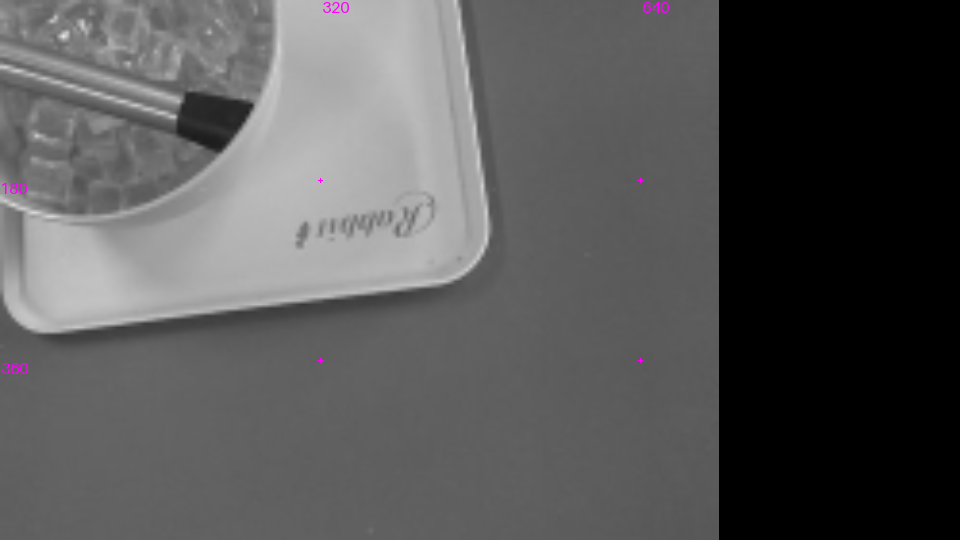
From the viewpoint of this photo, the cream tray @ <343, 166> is 19 inches away.
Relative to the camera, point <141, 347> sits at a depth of 18 inches.
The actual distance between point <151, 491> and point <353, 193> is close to 9 inches.
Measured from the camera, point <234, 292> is 18 inches away.
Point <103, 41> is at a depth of 17 inches.
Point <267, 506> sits 17 inches from the camera.
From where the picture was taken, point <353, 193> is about 19 inches away.
